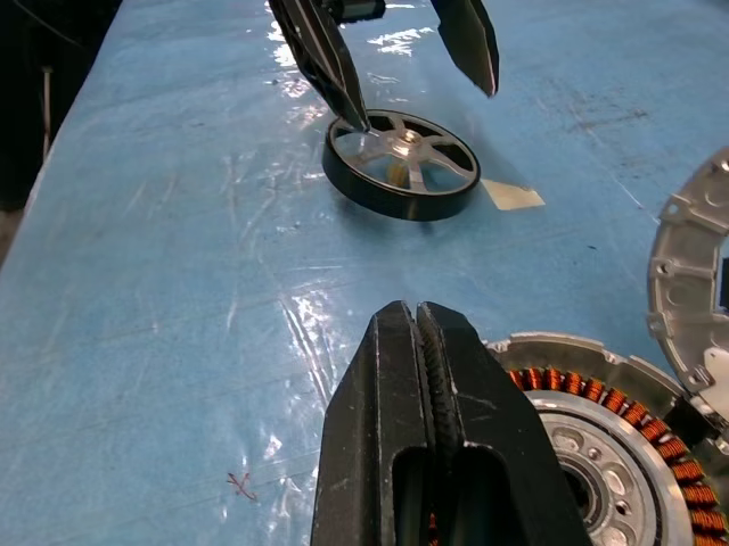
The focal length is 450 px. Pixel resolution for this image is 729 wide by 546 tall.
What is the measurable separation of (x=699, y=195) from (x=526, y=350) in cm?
6.6

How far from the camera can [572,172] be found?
258 millimetres

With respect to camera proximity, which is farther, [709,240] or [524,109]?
[524,109]

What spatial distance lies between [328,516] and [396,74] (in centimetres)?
35.9

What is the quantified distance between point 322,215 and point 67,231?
0.496 ft

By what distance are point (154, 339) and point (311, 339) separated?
74 mm

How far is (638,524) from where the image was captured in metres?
0.117

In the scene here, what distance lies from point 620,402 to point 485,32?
0.172 metres

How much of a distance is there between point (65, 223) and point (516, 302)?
0.257 meters

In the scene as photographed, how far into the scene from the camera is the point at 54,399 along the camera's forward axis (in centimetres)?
18.9

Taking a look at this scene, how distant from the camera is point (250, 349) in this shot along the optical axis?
0.646 ft

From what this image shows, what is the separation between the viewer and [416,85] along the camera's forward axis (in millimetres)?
342

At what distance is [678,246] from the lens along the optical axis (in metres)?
0.127

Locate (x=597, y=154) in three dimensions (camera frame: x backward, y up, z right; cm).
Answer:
(-26.8, 7.4, 14.2)

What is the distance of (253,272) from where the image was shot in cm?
22.7

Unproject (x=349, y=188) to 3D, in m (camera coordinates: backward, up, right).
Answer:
(-0.218, 0.043, -0.006)

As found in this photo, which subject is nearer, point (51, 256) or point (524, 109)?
point (51, 256)

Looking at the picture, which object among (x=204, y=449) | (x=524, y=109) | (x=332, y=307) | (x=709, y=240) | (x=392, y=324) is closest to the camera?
(x=392, y=324)

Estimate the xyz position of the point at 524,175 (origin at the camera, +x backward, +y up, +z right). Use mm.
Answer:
(-258, 59, 94)

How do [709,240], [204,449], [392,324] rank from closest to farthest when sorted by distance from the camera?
[392,324]
[709,240]
[204,449]

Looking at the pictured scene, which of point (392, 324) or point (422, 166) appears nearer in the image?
point (392, 324)

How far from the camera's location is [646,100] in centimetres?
30.5

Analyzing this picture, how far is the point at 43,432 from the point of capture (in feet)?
0.590
